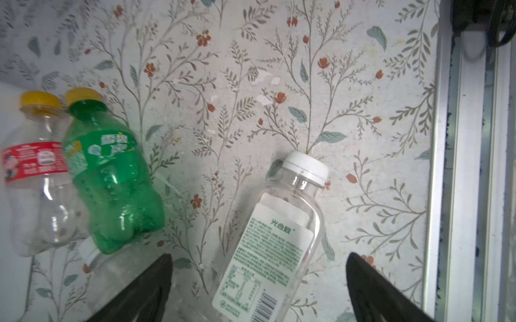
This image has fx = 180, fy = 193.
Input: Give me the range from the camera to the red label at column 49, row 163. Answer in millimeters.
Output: 176 mm.
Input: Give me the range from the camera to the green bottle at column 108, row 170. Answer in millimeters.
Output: 161 mm.
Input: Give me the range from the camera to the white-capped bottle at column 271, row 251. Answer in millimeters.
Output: 153 mm.
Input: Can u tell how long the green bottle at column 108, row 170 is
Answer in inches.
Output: 6.1 in.
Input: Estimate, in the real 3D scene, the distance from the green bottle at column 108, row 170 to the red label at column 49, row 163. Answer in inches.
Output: 2.8 in.
